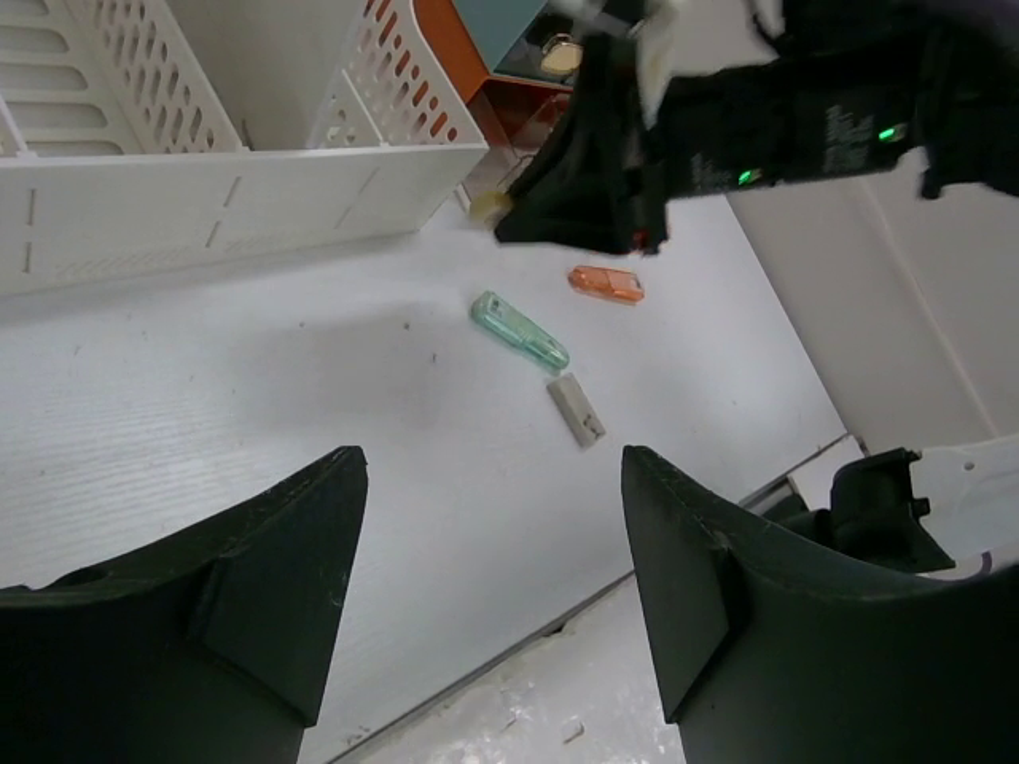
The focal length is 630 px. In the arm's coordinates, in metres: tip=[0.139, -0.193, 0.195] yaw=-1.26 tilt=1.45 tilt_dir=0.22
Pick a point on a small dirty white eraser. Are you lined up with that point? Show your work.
Small dirty white eraser: at (575, 406)
Spot straight below the gripper: (254, 601)
Error right in the picture ~ 0.197 m
Error up in the picture ~ 0.162 m
Picture right, in the arm's axes = (cos(yaw), sin(yaw)) = (cos(-1.26), sin(-1.26)) = (0.306, -0.952)
Picture up, in the arm's axes = (-sin(yaw), cos(yaw)) = (0.952, 0.306)
Move = error right * picture right + error up * picture up = 0.197 * (0.306, -0.952) + 0.162 * (0.952, 0.306) = (0.215, -0.138) m
Goal = tip + move = (0.139, -0.193) + (0.215, -0.138) = (0.354, -0.331) m
Distance to move = sqrt(0.215**2 + (-0.138)**2) = 0.255 m
Lined up (within 0.02 m)? 0.255 >= 0.02, so no
